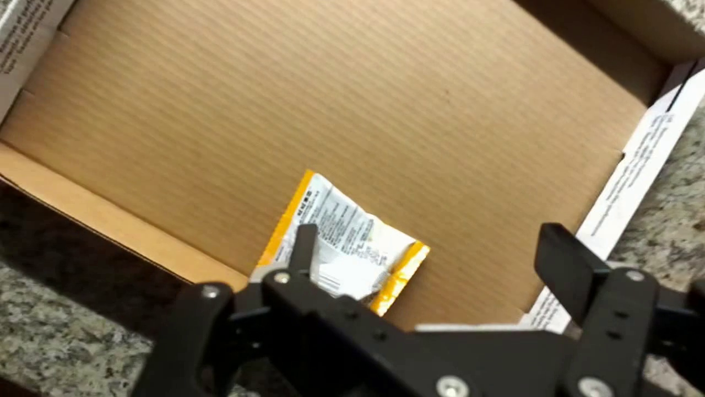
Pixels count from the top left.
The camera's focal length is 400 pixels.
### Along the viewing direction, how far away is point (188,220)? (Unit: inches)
11.2 inches

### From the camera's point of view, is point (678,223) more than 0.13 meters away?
Yes

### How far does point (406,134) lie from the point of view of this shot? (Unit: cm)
30.5 centimeters

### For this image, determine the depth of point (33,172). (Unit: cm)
25.8 centimeters

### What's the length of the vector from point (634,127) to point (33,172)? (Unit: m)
0.439 meters

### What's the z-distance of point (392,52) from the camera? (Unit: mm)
301 millimeters

